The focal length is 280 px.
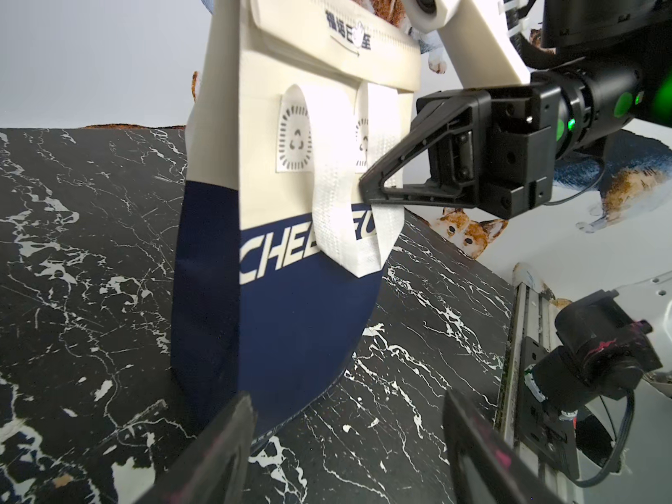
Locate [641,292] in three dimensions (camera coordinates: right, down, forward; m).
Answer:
(0.337, 0.041, 0.293)

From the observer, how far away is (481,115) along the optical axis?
153 mm

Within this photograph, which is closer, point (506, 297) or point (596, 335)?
point (596, 335)

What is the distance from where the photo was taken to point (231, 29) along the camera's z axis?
0.103 m

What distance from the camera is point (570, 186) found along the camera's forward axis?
528 millimetres

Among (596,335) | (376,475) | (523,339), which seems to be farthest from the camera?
(523,339)

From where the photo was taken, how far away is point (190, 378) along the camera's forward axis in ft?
0.681

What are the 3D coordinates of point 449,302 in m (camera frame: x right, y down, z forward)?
(0.195, 0.080, 0.475)

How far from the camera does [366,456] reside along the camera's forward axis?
253mm

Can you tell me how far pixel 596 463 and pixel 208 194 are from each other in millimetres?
507

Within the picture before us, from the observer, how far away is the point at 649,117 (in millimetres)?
174

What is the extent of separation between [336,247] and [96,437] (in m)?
0.208

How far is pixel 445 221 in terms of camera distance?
0.695 metres

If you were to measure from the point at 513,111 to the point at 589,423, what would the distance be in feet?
1.493

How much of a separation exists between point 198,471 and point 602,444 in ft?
1.716

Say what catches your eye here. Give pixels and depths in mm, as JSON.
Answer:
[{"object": "bag", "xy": [287, 262], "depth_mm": 148}]

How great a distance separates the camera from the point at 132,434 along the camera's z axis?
0.211m

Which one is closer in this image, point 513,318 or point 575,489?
point 575,489
